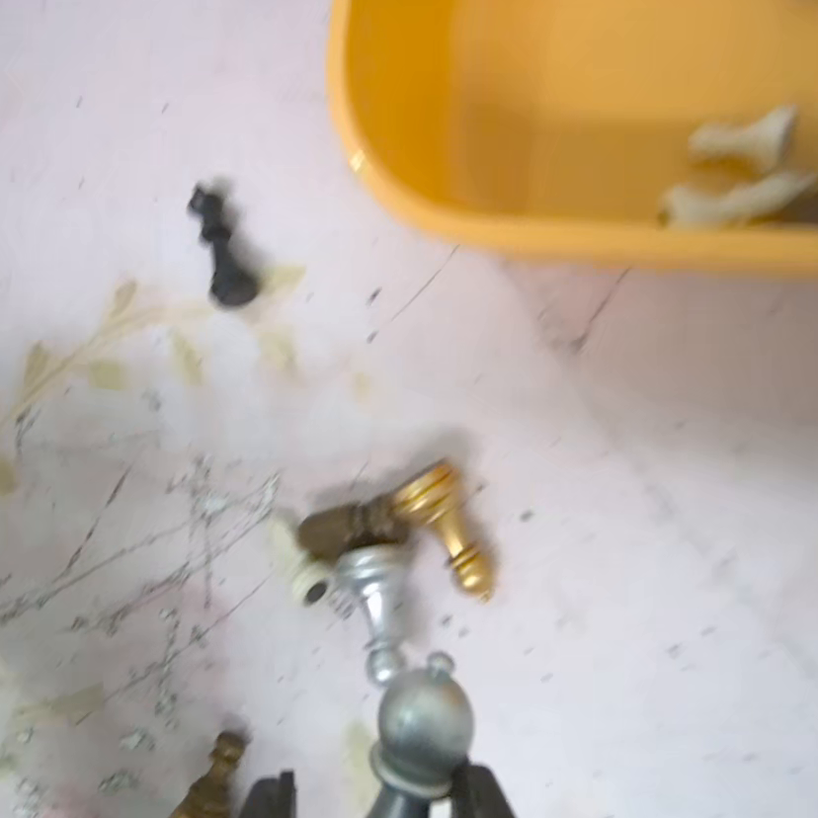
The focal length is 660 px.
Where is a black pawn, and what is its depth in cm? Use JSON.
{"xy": [236, 287], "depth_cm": 24.5}
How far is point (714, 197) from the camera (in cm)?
18.9
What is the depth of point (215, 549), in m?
0.259
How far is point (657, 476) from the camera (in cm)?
19.5
